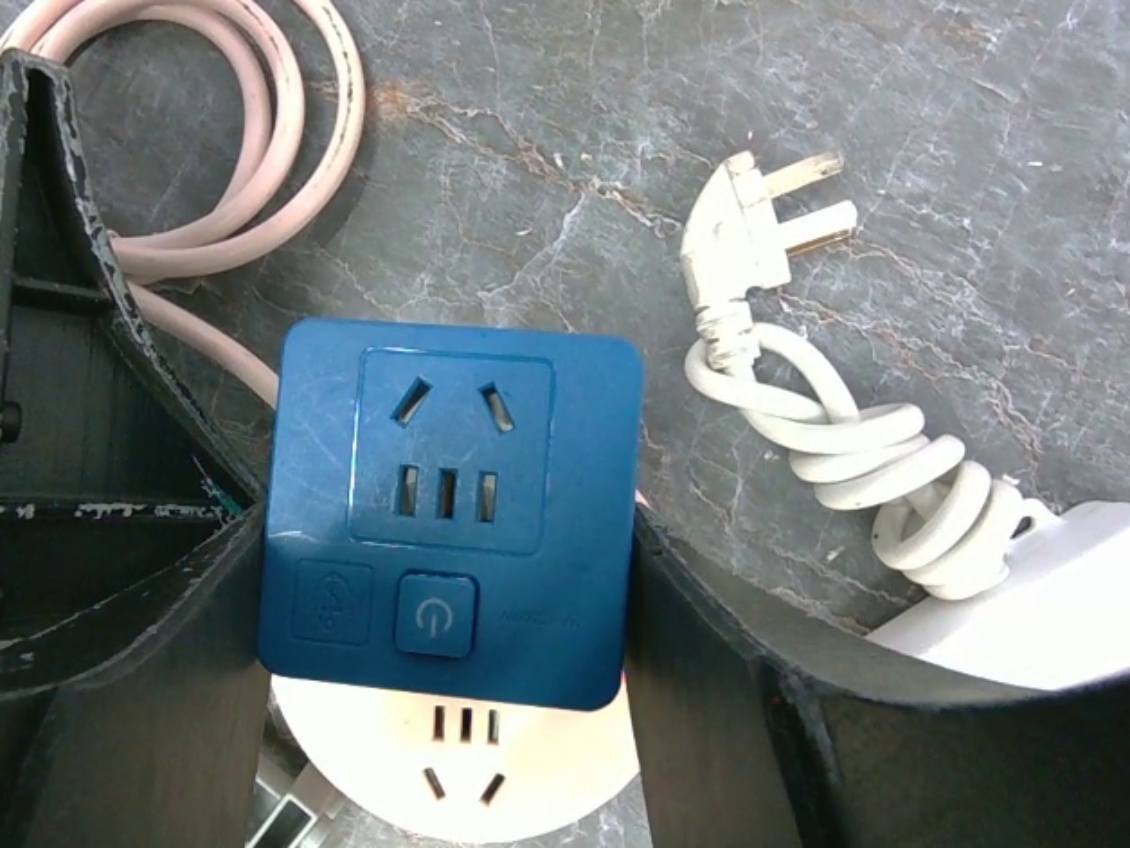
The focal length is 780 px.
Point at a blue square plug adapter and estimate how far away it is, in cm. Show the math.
Pixel: (457, 429)
Endpoints: (436, 693), (463, 329)
Size in pixels = sqrt((463 - 436)**2 + (693 - 329)**2) = 365 px
Real size ~ 5.8 cm
Depth = focal length * real size / size in pixels = 780 * 5.8 / 365 = 12.4 cm
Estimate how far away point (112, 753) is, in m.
0.074
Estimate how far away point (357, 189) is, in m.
0.218
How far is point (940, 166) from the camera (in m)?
0.203
